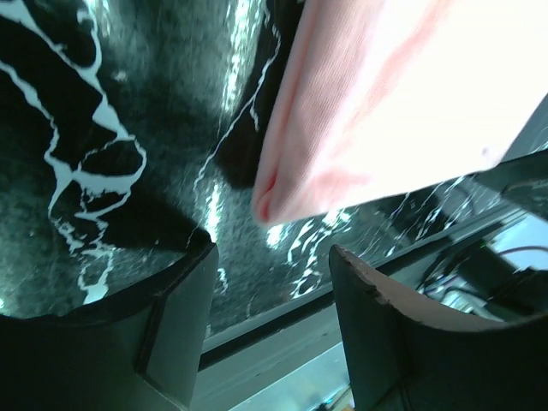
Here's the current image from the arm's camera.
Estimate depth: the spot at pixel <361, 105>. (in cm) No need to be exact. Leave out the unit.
12
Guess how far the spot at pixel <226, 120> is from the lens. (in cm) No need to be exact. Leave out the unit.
11
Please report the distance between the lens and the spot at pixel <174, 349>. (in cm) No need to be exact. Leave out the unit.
10
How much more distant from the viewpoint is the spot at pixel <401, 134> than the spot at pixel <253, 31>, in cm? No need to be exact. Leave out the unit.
6
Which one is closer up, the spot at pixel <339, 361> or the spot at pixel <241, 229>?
spot at pixel <241, 229>
